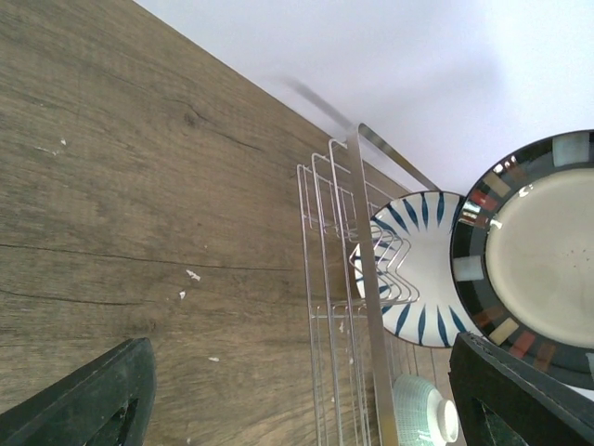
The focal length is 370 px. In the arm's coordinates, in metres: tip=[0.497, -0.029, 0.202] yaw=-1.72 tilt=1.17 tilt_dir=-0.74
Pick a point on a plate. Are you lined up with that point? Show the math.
Plate: at (522, 241)
Spot straight below the gripper: (33, 378)
Error right in the image ≈ 0.299 m
Error up in the image ≈ 0.123 m
Image right, in the arm's axes = (cos(yaw), sin(yaw)) = (cos(-1.72), sin(-1.72)) = (-0.149, -0.989)
Image up, in the arm's axes = (-sin(yaw), cos(yaw)) = (0.989, -0.149)
Move = error right × image right + error up × image up = 0.299 × (-0.149, -0.989) + 0.123 × (0.989, -0.149) = (0.077, -0.314) m
Target = tip + move = (0.497, -0.029) + (0.077, -0.314) = (0.574, -0.343) m
Length of the move = √(0.077² + (-0.314)²) = 0.323 m
Lined up (within 0.02 m)? 0.323 ≥ 0.02, so no
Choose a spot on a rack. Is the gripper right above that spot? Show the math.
Rack: at (357, 360)
Spot straight below the gripper: (33, 378)
Error right in the image ≈ 0.364 m
Error up in the image ≈ 0.033 m
Image right, in the arm's axes = (cos(yaw), sin(yaw)) = (cos(-1.72), sin(-1.72)) = (-0.149, -0.989)
Image up, in the arm's axes = (-sin(yaw), cos(yaw)) = (0.989, -0.149)
Move = error right × image right + error up × image up = 0.364 × (-0.149, -0.989) + 0.033 × (0.989, -0.149) = (-0.022, -0.365) m
Target = tip + move = (0.497, -0.029) + (-0.022, -0.365) = (0.475, -0.394) m
Length of the move = √((-0.022)² + (-0.365)²) = 0.366 m
Lined up (within 0.02 m)? 0.366 ≥ 0.02, so no
